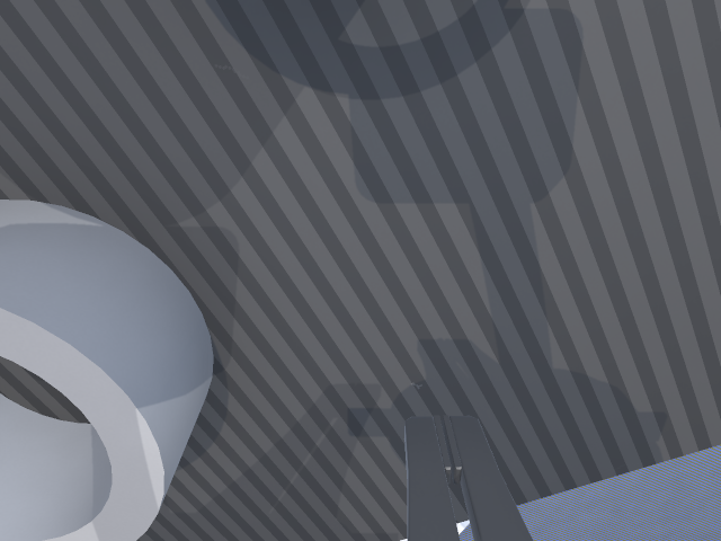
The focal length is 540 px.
**Question:** Camera-wise, pixel x=530, y=504 or pixel x=486, y=147, which is closer?
A: pixel x=530, y=504
B: pixel x=486, y=147
**Answer:** B

**Question:** Tell which is farther away: pixel x=602, y=230 or pixel x=231, y=366.
A: pixel x=602, y=230
B: pixel x=231, y=366
**Answer:** B

**Question:** Pixel x=457, y=170 closer than 0.09 m to the lens?
A: No
B: Yes
**Answer:** A

**Question:** Can you tell how far pixel x=719, y=148 is from the camera?
A: 0.14 m
B: 0.29 m
**Answer:** A

**Question:** Find the real distance, not the image one, between pixel x=430, y=352 and pixel x=486, y=147.
A: 0.13 m
B: 0.04 m
C: 0.07 m
D: 0.02 m
**Answer:** C

**Question:** Depth of pixel x=430, y=352 from the viewer?
A: 0.69 m
B: 0.09 m
C: 0.35 m
D: 0.18 m
**Answer:** D

